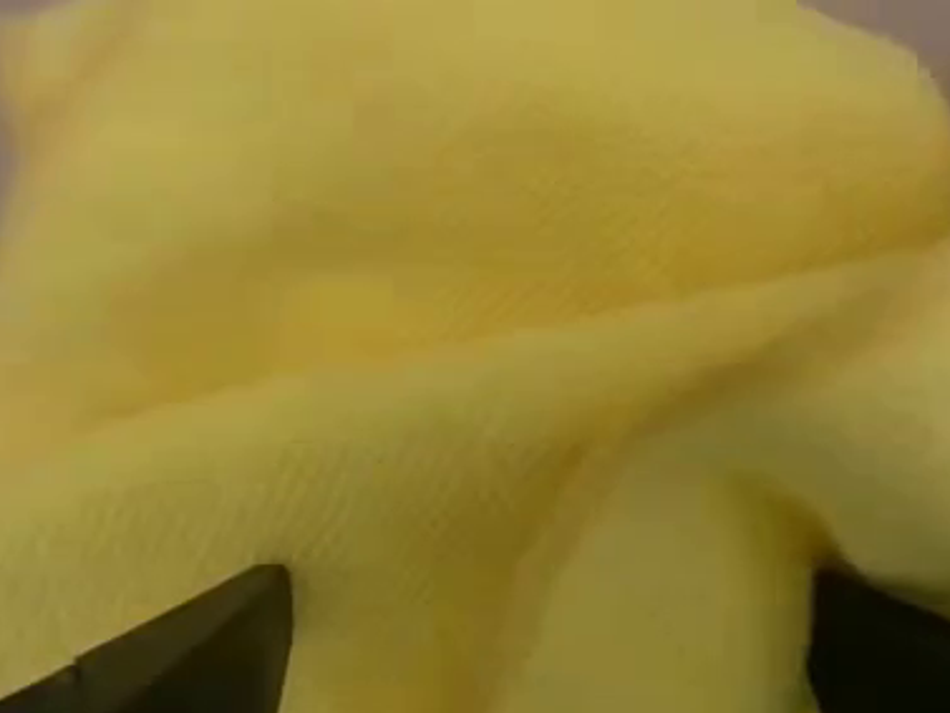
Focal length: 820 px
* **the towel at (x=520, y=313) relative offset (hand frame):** 0.005 meters to the left, 0.035 meters up, 0.016 meters forward
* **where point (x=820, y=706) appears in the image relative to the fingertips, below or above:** below
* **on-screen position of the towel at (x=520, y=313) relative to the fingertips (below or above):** above
